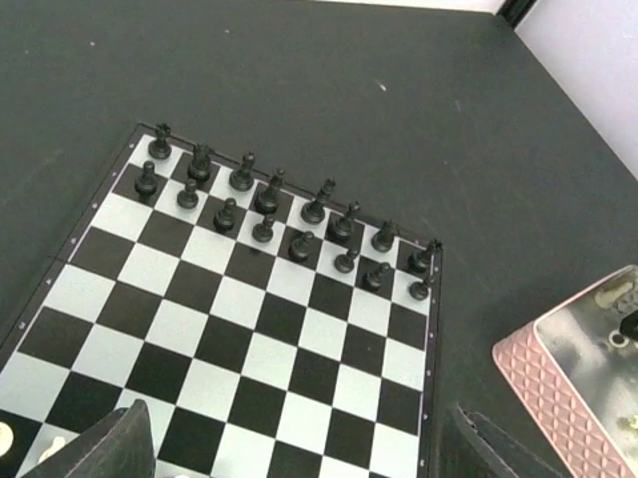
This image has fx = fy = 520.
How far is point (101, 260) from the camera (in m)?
0.337
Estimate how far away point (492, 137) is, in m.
0.591
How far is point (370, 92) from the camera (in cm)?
55.8
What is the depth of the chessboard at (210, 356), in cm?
33.3
